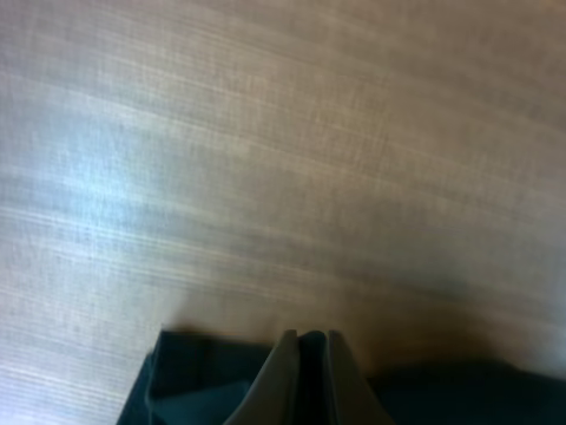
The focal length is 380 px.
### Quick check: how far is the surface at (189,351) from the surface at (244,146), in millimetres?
About 124 millimetres apart.

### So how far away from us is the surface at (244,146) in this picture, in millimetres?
Around 235 millimetres.

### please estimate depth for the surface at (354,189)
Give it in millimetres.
That's 242 millimetres.

